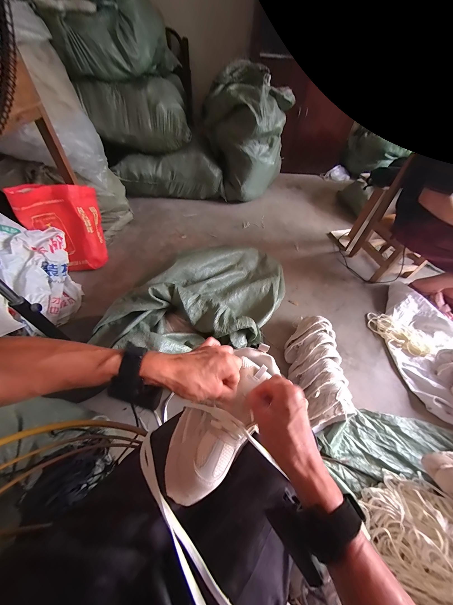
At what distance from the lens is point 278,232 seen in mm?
1487

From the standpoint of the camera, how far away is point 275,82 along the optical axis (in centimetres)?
159.7

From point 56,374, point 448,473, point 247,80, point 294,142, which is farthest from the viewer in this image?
point 294,142

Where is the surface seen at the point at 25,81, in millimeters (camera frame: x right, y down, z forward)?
(-597, -657, 620)

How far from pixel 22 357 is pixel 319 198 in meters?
2.310

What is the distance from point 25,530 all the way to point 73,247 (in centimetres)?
104.6

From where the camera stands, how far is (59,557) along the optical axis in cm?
25.5

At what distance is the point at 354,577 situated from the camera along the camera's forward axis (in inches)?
6.55

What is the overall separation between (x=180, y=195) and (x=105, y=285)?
94.6 cm

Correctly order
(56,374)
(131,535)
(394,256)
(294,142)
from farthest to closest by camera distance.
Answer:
(294,142) > (394,256) > (131,535) > (56,374)

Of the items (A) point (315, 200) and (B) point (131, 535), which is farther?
(A) point (315, 200)

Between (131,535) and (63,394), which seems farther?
(63,394)

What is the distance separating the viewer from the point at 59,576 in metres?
0.241

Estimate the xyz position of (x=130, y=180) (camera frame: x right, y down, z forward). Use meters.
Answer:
(-0.650, -0.820, 1.407)

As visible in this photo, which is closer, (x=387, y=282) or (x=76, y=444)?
(x=76, y=444)

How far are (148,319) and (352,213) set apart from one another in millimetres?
1952

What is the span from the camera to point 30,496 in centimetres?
47.0

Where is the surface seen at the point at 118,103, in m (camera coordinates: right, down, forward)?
(-0.598, -1.098, 1.153)

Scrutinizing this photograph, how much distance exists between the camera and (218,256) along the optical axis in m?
0.961

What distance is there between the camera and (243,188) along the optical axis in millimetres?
1550

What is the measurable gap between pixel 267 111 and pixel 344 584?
1754mm

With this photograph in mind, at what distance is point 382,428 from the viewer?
0.760 m

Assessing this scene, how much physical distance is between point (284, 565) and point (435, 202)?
114.3 centimetres
